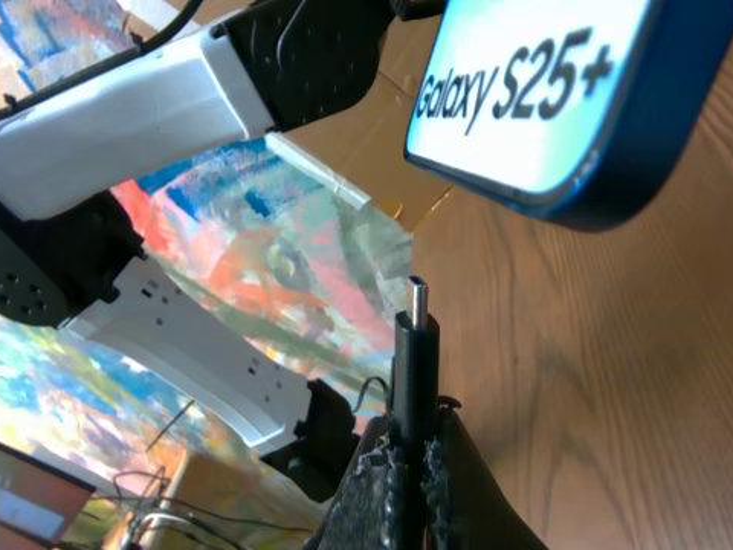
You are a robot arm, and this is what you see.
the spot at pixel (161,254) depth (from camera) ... 1.12 m
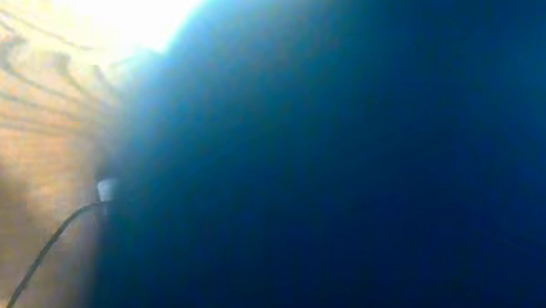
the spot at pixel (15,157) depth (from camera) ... 0.53 m
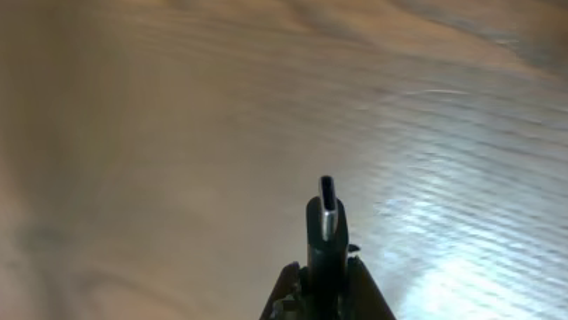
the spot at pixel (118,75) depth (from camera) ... 0.27 m
